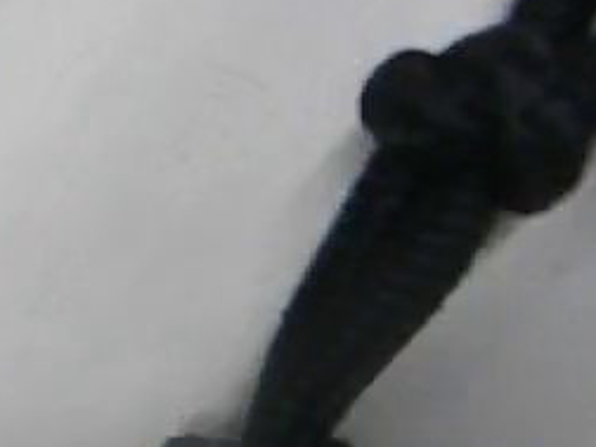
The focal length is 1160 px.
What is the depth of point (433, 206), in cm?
12.1
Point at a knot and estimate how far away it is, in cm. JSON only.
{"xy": [486, 105], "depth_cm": 11.4}
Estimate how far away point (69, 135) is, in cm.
13.6
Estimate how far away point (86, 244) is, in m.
0.135
